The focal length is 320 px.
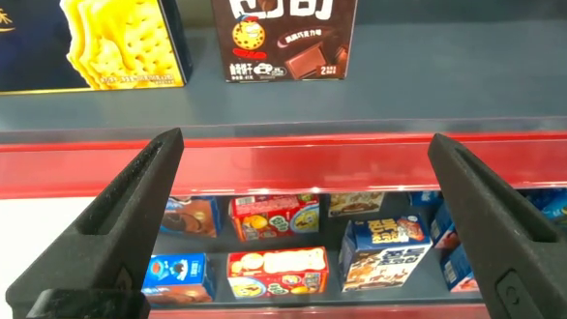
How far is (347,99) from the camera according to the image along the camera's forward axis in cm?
22.4

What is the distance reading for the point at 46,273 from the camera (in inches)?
2.64

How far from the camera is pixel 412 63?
25.1cm

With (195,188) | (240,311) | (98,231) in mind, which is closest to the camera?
(98,231)

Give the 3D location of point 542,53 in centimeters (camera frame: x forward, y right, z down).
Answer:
(26.0, 21.3, -8.7)

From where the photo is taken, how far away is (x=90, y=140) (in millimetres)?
216

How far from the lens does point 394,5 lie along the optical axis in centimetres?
31.8

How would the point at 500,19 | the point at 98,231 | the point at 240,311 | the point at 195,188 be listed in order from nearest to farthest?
the point at 98,231 → the point at 195,188 → the point at 500,19 → the point at 240,311

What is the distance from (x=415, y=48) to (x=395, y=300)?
0.446 meters

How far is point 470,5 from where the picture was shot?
1.041ft

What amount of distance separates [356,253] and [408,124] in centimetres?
29.8

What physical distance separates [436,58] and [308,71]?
112 mm

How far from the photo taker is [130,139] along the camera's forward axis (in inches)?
8.47

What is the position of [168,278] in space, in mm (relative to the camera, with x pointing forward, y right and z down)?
(468, -172, 179)

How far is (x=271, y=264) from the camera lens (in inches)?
18.92

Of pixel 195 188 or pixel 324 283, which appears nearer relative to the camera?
pixel 195 188

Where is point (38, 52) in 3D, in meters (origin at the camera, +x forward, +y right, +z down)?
(0.215, -0.170, -0.074)

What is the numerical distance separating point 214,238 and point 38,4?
17.56 inches

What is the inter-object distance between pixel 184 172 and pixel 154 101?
0.060 m

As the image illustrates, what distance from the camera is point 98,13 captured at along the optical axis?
0.195 metres

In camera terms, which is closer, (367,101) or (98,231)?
(98,231)

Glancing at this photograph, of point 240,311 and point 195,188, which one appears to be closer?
point 195,188

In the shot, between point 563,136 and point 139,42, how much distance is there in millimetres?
288
